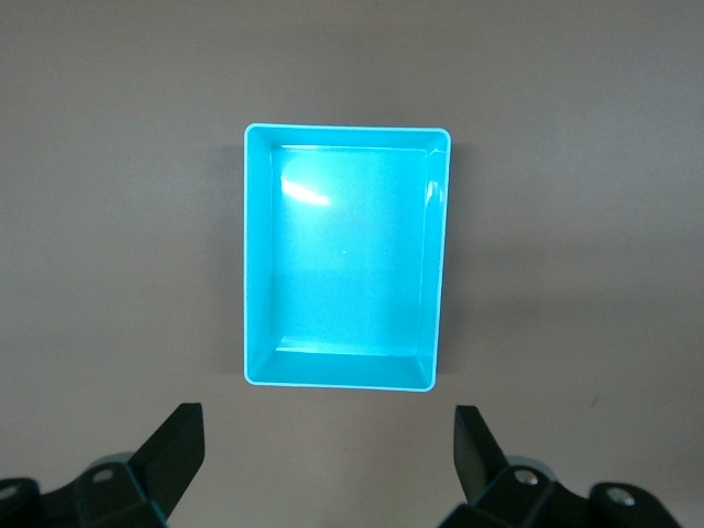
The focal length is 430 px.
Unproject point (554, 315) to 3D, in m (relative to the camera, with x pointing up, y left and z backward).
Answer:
(-0.069, -0.295, -0.627)

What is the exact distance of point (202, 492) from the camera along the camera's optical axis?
675 mm

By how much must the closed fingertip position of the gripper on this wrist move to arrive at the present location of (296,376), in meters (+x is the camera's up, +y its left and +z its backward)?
(-0.080, 0.068, -0.398)

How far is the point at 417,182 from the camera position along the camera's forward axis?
1.975ft

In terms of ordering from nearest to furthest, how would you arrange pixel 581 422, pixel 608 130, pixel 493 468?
pixel 493 468
pixel 608 130
pixel 581 422

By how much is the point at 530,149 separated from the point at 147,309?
60.2cm

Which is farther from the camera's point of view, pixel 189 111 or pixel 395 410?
pixel 395 410

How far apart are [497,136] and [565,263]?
0.21 meters

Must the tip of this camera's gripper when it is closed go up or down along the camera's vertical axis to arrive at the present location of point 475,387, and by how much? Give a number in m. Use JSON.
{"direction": "down", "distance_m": 0.118}

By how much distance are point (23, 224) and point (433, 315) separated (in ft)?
1.98

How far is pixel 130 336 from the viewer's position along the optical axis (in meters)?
0.64

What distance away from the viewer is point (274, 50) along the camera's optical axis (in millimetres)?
580

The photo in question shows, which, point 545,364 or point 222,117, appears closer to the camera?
point 222,117

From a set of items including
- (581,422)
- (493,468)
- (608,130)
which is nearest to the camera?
(493,468)

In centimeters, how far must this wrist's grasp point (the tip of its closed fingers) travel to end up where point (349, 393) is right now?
50.0

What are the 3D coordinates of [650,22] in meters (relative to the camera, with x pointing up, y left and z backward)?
(0.331, -0.397, -0.570)

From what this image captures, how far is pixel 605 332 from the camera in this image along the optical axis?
630mm

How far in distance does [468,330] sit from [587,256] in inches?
7.99

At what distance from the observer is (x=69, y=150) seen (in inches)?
23.69

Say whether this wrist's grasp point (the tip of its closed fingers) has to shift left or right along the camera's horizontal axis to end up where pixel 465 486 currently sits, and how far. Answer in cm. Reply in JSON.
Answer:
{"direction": "right", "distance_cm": 4.5}

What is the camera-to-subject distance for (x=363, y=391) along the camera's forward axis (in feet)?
2.12

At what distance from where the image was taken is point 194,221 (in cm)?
61.4

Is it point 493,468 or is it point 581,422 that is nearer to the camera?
point 493,468

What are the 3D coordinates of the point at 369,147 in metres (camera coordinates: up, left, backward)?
(0.169, -0.019, -0.595)

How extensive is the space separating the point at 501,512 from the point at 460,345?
22.15 inches

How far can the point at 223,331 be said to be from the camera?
63.7cm

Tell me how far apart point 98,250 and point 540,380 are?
27.02 inches
